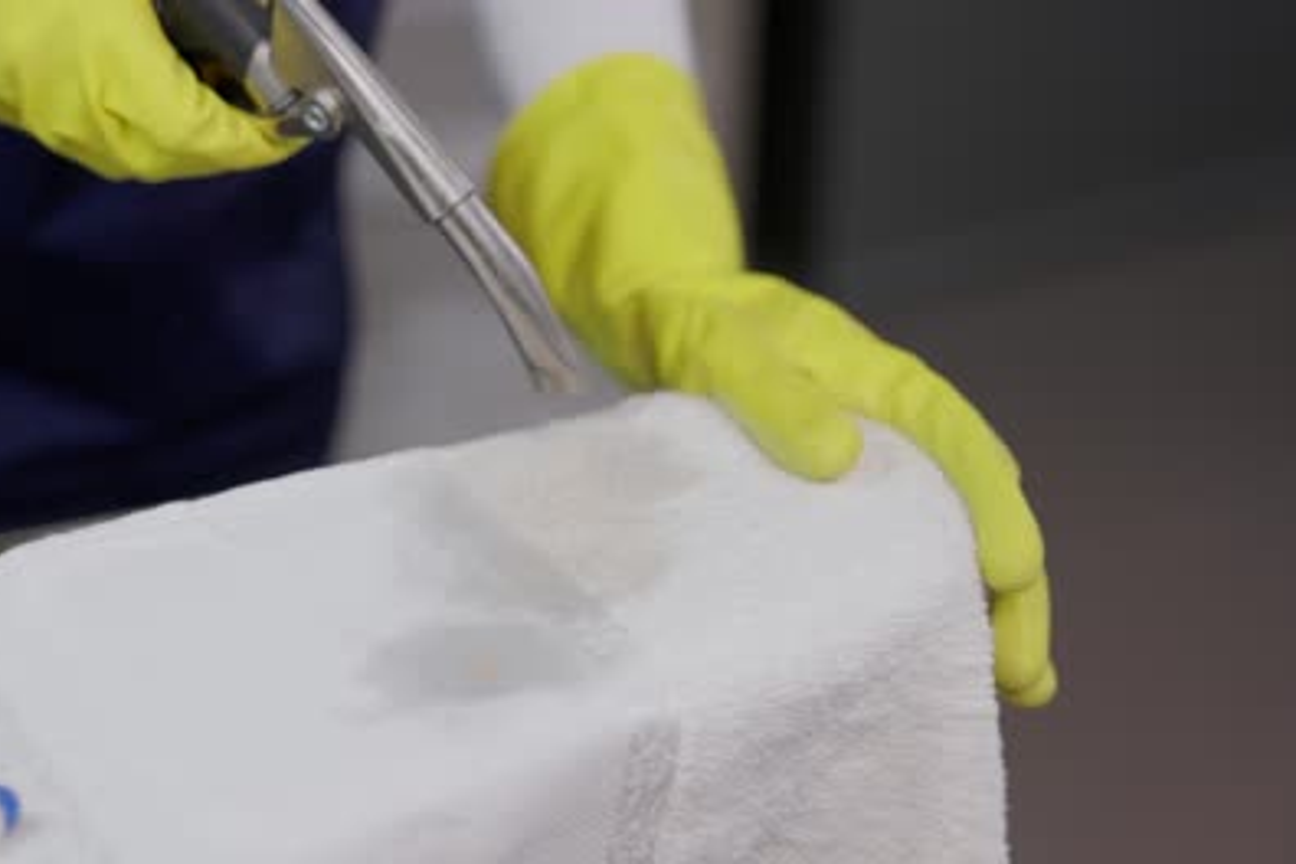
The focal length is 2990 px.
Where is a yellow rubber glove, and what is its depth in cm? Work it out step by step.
Position in the image: (741, 325)
Opposite edges: (525, 116), (1055, 679)
Apparent size = √((1055 − 525)² + (679 − 116)²) = 773 px
Real size ≈ 25.0 cm
Depth = focal length × real size ÷ apparent size = 2990 × 25.0 ÷ 773 = 96.7 cm
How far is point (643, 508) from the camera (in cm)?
83.1
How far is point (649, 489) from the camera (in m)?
0.837
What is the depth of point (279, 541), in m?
0.811
